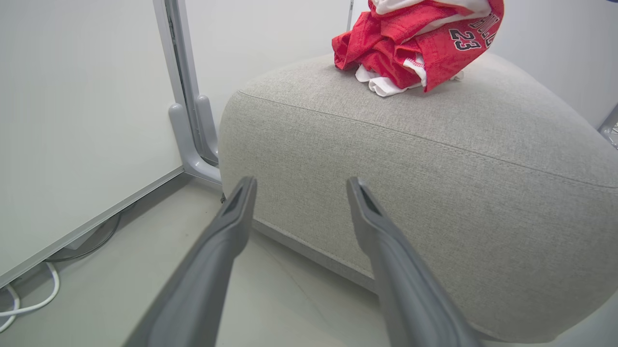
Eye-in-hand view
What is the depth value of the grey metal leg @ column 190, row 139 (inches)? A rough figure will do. About 24 in from the camera.
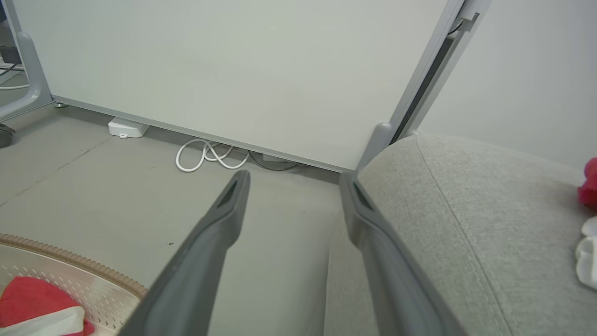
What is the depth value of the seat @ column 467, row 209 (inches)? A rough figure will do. About 7 in from the camera.
